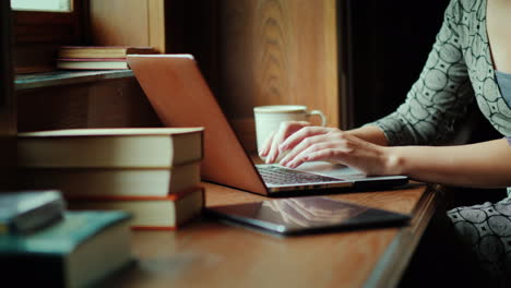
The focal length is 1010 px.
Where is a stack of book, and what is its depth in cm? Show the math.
Location: (120, 171)
Edges: (18, 156), (199, 182)
Size in pixels = sqrt((199 - 18)**2 + (182 - 156)**2) = 183 px
Physical size ~ 20.6 cm
Distance = focal length * physical size / size in pixels = 1010 * 20.6 / 183 = 113.7 cm
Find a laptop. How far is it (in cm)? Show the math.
Location: (221, 140)
Edges: (127, 59), (404, 183)
Size in pixels = sqrt((404 - 127)**2 + (183 - 59)**2) = 303 px
Physical size ~ 39.9 cm
Distance = focal length * physical size / size in pixels = 1010 * 39.9 / 303 = 133.0 cm
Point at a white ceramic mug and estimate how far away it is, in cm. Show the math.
Location: (278, 117)
Edges: (256, 124), (319, 110)
Size in pixels = sqrt((319 - 256)**2 + (124 - 110)**2) = 65 px
Physical size ~ 10.6 cm
Distance = focal length * physical size / size in pixels = 1010 * 10.6 / 65 = 164.7 cm
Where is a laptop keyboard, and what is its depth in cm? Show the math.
Location: (289, 176)
Edges: (259, 172), (339, 180)
Size in pixels = sqrt((339 - 259)**2 + (180 - 172)**2) = 80 px
Physical size ~ 11.0 cm
Distance = focal length * physical size / size in pixels = 1010 * 11.0 / 80 = 138.9 cm
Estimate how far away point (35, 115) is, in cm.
132.2
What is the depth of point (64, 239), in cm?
92.2
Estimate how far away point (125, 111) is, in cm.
162.1
